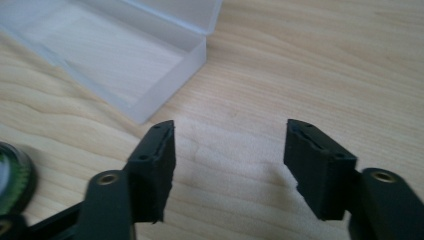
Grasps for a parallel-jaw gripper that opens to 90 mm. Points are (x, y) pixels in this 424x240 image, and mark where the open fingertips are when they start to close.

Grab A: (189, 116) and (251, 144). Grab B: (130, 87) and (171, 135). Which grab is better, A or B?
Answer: B

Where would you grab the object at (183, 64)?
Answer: [[154, 72], [202, 95]]

